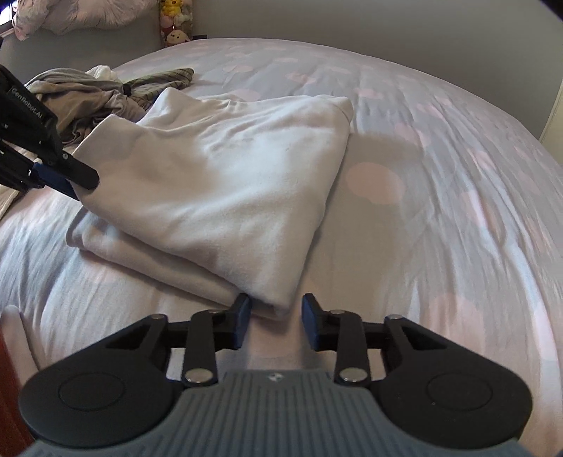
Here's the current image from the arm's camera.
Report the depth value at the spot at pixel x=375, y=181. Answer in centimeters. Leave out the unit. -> 25.7
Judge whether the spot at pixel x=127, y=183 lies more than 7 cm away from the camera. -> Yes
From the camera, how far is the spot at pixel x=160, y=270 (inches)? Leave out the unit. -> 6.3
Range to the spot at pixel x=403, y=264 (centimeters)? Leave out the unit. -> 19.2
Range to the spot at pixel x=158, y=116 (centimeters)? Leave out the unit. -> 22.6
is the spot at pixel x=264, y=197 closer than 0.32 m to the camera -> Yes
